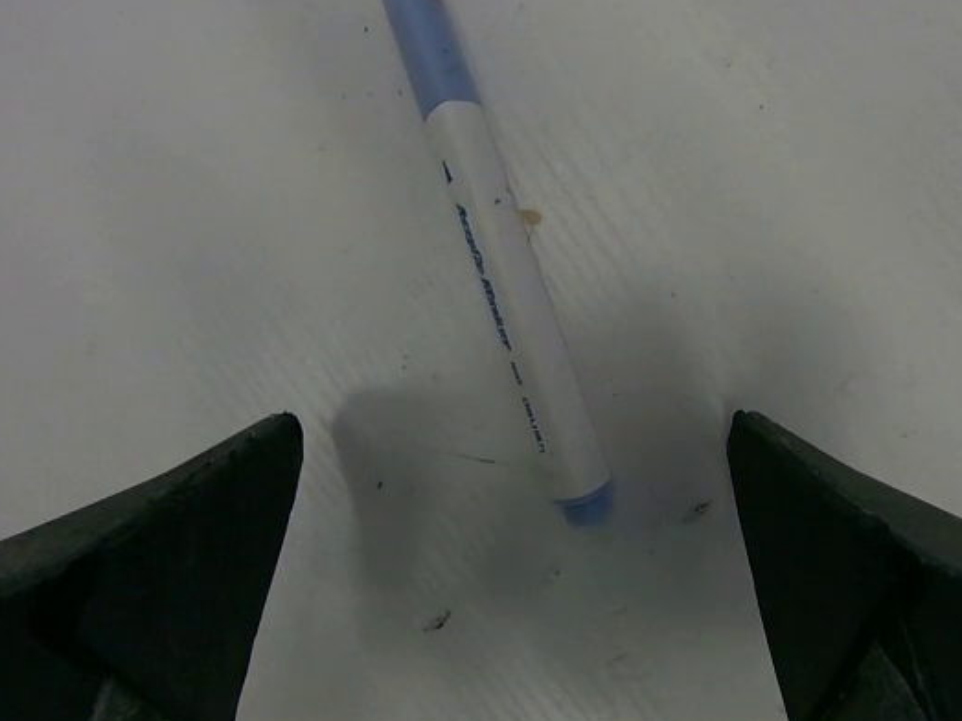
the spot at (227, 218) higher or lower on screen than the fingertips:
higher
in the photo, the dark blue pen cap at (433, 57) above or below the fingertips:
above
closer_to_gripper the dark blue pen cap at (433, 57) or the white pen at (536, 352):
white pen
